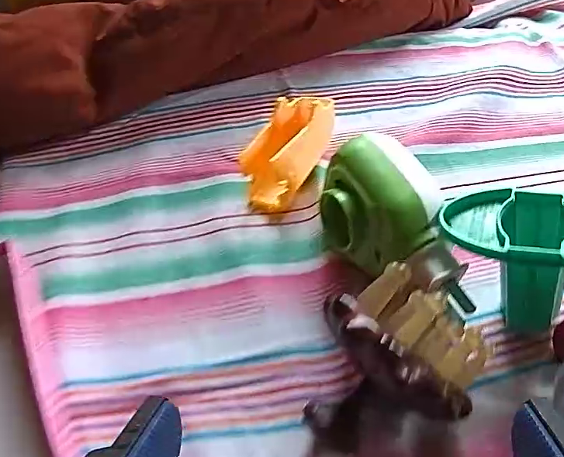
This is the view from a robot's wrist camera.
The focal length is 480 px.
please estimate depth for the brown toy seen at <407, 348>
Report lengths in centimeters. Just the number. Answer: 13.8
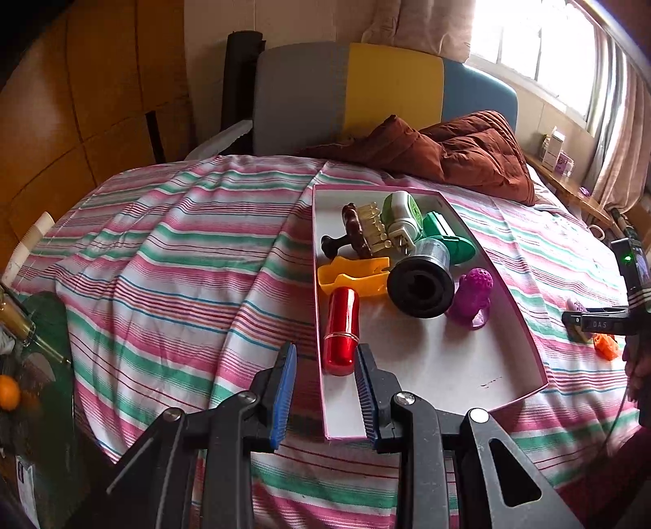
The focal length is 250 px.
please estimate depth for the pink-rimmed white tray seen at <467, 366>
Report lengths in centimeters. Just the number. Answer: 17.9
